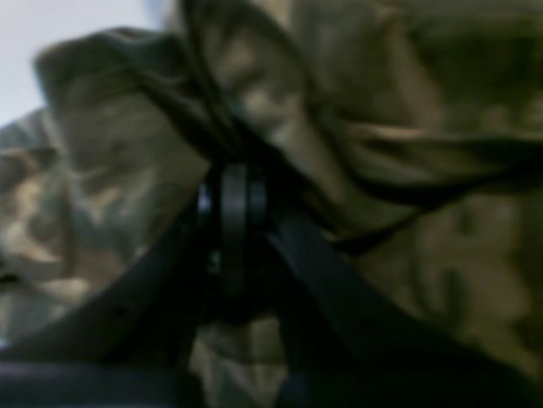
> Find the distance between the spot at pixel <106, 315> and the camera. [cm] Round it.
It's about 5cm away.
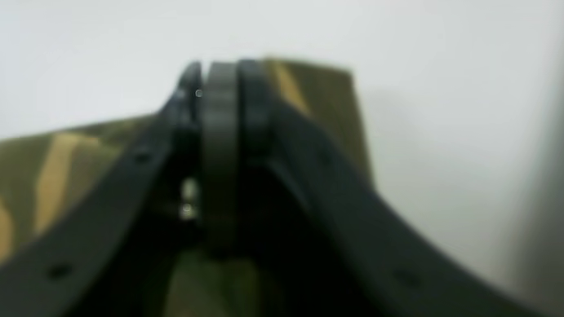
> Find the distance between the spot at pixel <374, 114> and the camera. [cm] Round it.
It's about 15cm away.
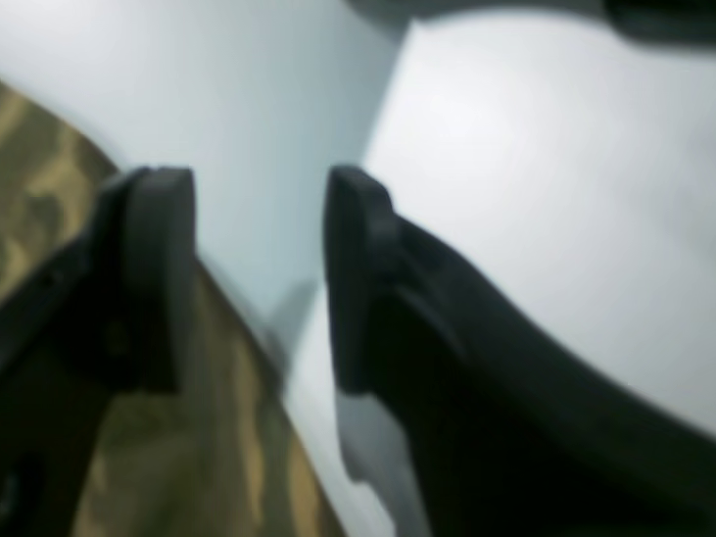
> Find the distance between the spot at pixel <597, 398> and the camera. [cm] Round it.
It's about 6cm away.
